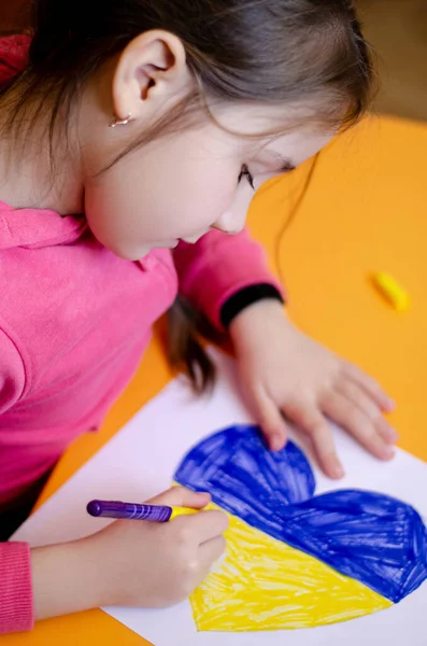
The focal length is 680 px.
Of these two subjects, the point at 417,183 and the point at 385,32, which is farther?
the point at 385,32

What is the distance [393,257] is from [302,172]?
0.46ft

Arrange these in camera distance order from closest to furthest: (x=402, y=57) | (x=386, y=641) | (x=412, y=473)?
1. (x=386, y=641)
2. (x=412, y=473)
3. (x=402, y=57)

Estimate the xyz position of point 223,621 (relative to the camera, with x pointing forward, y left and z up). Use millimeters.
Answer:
(516, -7, -225)

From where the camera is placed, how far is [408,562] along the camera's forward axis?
1.80 feet

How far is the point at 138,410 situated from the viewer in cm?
64

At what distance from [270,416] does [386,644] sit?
21 cm

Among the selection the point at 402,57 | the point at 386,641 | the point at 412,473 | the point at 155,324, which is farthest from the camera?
the point at 402,57

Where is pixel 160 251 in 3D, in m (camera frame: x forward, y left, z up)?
(0.69, 0.05, 0.07)

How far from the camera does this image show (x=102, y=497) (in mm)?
578

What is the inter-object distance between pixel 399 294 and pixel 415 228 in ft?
0.36

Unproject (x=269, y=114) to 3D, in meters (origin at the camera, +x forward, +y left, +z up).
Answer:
(0.46, -0.04, 0.14)

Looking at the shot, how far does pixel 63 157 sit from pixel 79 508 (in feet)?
0.94

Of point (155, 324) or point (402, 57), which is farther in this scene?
point (402, 57)

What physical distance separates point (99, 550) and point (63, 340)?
6.7 inches

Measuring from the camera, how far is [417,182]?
0.83 m

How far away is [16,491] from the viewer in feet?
2.29

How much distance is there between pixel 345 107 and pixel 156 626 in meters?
0.41

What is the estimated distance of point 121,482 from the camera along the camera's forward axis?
589 millimetres

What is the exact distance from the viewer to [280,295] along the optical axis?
2.39 feet

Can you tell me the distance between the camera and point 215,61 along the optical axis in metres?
0.43

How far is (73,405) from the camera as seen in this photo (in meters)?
0.65

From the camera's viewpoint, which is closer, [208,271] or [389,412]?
[389,412]
